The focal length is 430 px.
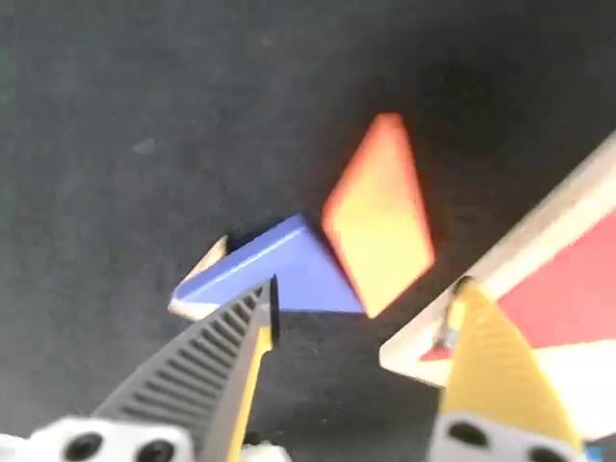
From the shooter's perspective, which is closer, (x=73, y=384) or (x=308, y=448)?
(x=73, y=384)

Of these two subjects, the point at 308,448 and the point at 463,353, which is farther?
the point at 308,448

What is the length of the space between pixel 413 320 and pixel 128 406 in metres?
0.110

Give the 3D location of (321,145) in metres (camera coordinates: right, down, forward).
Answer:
(0.004, -0.022, 0.113)

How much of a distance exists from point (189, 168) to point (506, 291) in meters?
0.105

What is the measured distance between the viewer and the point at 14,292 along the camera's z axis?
0.543ft

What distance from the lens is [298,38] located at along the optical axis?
95 mm

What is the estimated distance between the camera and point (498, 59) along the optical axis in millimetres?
96

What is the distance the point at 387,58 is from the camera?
97 mm

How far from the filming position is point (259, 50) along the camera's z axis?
97 millimetres

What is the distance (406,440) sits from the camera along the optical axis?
0.238m

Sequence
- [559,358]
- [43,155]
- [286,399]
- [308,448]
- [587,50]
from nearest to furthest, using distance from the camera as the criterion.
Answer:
[587,50] → [43,155] → [559,358] → [286,399] → [308,448]

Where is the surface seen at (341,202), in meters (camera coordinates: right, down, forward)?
(0.009, -0.008, 0.117)

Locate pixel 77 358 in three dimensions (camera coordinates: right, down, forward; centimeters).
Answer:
(-10.4, 5.8, 19.8)

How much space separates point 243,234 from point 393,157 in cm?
5.5

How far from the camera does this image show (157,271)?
0.152 m

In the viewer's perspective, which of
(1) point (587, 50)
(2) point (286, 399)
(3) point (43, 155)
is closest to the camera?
(1) point (587, 50)

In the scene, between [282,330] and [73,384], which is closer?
[282,330]

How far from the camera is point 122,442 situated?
7.0 centimetres

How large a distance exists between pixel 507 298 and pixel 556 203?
3.8 cm

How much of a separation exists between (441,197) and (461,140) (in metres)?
0.019

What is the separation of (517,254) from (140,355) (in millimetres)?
158

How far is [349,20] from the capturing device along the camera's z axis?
9.2 cm
